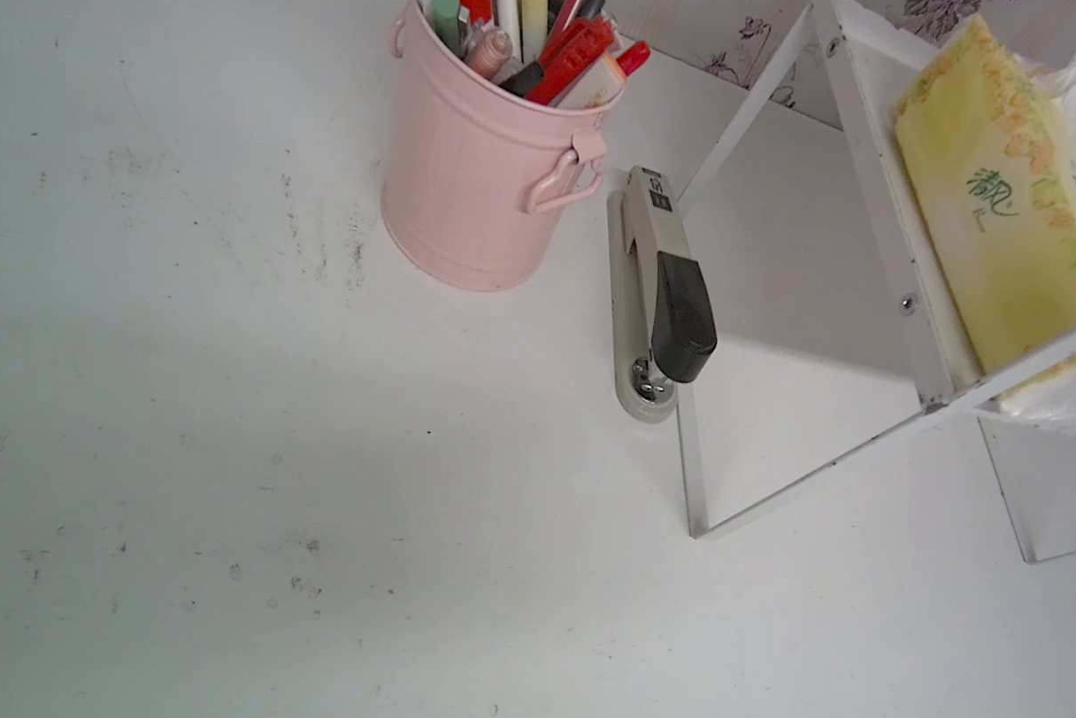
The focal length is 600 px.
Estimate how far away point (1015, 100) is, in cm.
19.1
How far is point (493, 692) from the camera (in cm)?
25.1
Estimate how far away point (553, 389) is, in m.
0.321
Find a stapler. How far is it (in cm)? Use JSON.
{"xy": [664, 316], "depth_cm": 30.5}
